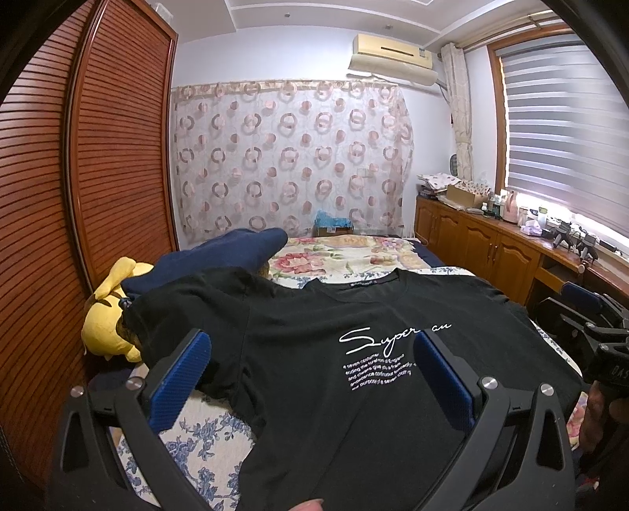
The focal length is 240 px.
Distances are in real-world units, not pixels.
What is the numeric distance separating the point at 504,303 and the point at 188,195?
7.798 ft

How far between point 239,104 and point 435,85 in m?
2.000

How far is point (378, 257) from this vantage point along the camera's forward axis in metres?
1.353

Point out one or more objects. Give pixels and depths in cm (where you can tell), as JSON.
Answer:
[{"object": "black T-shirt", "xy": [315, 354], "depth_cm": 28.6}, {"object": "floral cover", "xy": [354, 252], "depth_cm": 141.6}, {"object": "wooden slatted wardrobe", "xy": [79, 177]}, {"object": "dark blue garment", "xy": [220, 252], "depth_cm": 38.1}, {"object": "yellow plush toy", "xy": [106, 315]}]

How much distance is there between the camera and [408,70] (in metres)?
1.595

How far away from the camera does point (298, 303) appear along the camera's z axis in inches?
15.16

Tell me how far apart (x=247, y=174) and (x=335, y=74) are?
126.7cm

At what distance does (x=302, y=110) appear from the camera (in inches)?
73.01

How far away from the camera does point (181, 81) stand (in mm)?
1570

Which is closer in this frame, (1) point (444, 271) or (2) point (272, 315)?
(2) point (272, 315)

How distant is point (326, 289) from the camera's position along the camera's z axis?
18.09 inches

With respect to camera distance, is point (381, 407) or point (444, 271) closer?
point (381, 407)

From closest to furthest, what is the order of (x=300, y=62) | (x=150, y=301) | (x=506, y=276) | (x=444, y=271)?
(x=150, y=301)
(x=444, y=271)
(x=506, y=276)
(x=300, y=62)

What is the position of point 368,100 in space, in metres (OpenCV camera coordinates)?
(0.519, -1.501, 1.846)

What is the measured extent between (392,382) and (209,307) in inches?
9.15

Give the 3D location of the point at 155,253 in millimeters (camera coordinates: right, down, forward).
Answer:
(-779, -36, 1010)

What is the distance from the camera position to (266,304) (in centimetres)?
35.3

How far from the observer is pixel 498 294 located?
15.83 inches
